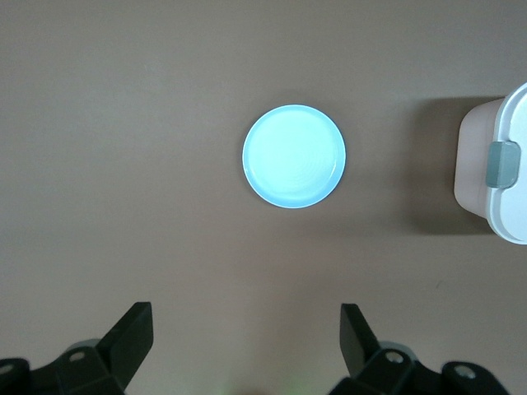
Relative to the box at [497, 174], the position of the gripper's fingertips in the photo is lower.
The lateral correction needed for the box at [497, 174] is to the right.
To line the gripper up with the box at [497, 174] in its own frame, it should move 13.2 in right and 3.0 in up.
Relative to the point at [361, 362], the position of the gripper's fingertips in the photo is higher.
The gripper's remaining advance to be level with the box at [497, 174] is 11.3 in.
